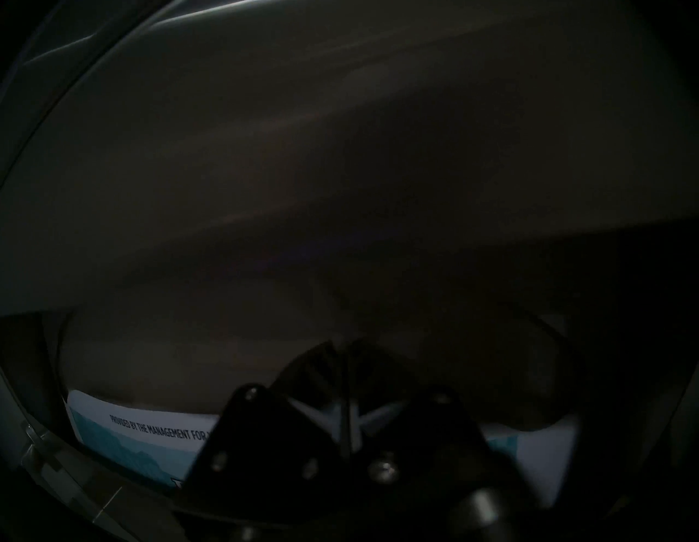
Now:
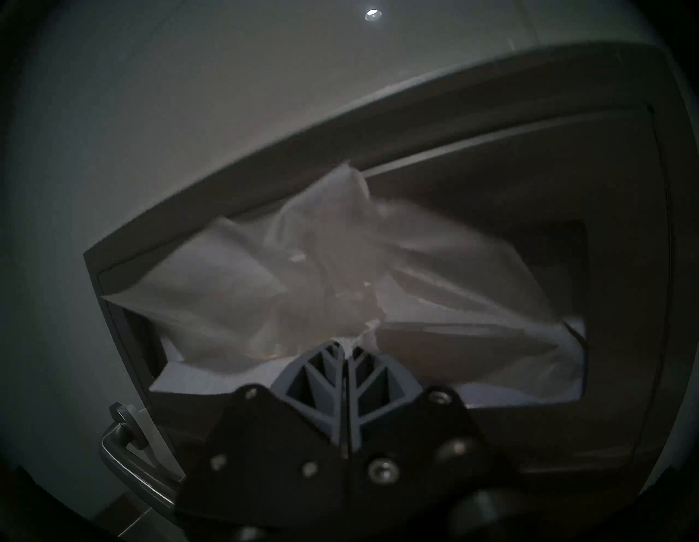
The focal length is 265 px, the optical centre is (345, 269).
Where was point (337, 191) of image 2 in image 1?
moved
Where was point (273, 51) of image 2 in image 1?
out of view
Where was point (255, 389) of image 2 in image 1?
on the gripper
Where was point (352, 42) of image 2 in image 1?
out of view
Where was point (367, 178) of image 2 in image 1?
moved
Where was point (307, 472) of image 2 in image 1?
on the gripper
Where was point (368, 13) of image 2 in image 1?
out of view
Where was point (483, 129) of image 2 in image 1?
moved
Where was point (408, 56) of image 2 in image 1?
out of view
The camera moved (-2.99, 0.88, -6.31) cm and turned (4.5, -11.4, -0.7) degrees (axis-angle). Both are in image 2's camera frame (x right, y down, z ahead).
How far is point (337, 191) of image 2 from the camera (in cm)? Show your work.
Match in image 1: it moved, so can't triangulate
Depth: about 10.8 cm
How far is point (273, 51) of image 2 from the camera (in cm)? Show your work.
Match in image 1: out of view, so can't triangulate
Depth: about 11.0 cm
